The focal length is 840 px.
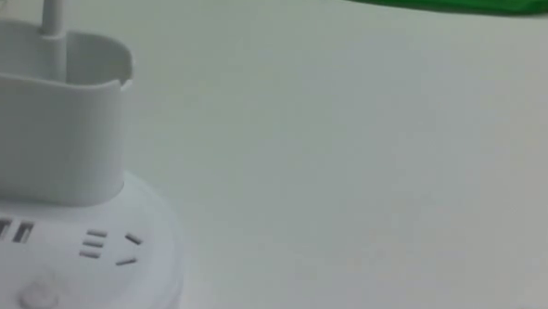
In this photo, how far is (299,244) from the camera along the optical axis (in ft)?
1.322

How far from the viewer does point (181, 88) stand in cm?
51.5

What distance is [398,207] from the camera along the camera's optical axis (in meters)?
0.445

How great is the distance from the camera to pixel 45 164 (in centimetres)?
32.8

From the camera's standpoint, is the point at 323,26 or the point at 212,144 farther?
the point at 323,26

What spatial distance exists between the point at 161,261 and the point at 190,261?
5.7cm

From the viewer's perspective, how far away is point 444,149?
50.4 centimetres

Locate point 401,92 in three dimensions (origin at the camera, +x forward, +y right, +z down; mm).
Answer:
(558, 82, -40)

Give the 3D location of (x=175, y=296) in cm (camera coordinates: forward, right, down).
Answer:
(31.5, -3.7, 5.4)

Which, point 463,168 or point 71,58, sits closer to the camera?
point 71,58

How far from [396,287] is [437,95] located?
20.8cm

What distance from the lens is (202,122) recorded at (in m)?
0.486

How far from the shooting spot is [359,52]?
1.980 ft

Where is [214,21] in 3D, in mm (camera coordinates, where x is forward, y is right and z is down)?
(610, -43, -96)

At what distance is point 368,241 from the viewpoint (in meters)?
0.414

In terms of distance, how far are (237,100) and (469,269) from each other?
0.587ft

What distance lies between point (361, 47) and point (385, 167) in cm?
15.8

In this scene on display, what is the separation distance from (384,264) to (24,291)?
177 millimetres

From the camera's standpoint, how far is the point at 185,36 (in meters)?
0.580

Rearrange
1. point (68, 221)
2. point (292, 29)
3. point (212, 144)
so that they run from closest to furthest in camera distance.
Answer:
point (68, 221) < point (212, 144) < point (292, 29)

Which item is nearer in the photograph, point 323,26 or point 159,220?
point 159,220

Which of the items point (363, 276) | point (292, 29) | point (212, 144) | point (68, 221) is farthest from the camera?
point (292, 29)

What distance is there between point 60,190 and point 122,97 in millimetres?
48
